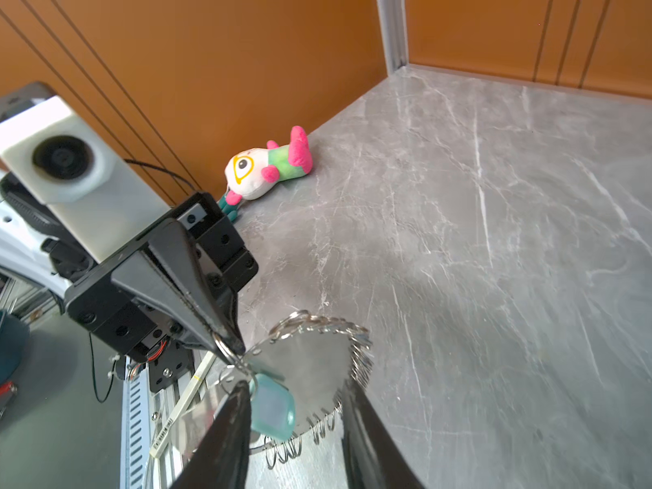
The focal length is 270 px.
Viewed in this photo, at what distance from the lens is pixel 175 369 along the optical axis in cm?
38.4

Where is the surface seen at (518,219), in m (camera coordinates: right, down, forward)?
(0.241, -0.030, 0.377)

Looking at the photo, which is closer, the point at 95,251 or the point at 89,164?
the point at 89,164

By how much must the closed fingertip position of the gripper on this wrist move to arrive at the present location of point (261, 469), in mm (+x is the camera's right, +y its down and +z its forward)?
(-61, 176, 196)

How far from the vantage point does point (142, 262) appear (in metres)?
0.135

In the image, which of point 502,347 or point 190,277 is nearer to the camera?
point 190,277

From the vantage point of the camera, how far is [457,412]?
277mm

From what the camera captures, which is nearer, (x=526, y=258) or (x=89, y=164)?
(x=89, y=164)

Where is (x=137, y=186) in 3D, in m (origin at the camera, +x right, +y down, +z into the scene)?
(-0.110, -0.031, 0.147)

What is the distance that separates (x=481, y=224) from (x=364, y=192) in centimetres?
18.3

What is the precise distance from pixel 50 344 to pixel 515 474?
2.555 feet

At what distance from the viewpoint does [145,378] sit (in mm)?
399

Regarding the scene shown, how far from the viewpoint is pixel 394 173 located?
0.500 m

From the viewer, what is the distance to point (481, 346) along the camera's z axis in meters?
0.304

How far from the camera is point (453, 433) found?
0.883ft

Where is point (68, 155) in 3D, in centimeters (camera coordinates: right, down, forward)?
(-11.3, -3.6, 10.7)

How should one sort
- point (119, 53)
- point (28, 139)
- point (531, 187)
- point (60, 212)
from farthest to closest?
point (119, 53) → point (531, 187) → point (60, 212) → point (28, 139)

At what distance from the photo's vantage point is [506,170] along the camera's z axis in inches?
16.86

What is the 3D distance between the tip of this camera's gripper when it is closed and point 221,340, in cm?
4.0

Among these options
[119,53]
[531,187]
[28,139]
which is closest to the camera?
[28,139]

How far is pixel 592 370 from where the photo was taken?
0.886ft

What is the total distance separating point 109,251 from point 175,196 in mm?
564

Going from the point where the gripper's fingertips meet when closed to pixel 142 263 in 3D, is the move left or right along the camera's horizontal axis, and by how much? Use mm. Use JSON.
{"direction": "left", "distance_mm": 87}

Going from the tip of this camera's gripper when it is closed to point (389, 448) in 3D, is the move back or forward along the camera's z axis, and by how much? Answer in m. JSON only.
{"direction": "back", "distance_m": 0.027}

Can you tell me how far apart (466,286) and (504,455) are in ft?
0.501

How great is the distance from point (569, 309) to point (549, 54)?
0.448m

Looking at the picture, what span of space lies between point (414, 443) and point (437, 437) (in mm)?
21
